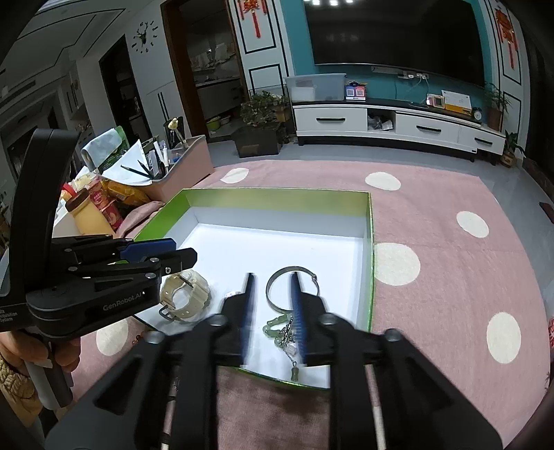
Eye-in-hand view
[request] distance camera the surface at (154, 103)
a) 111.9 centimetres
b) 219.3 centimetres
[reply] b) 219.3 centimetres
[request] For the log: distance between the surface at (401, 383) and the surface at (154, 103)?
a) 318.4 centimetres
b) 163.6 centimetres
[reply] a) 318.4 centimetres
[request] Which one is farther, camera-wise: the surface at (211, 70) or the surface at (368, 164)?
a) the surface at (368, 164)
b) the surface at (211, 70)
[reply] b) the surface at (211, 70)
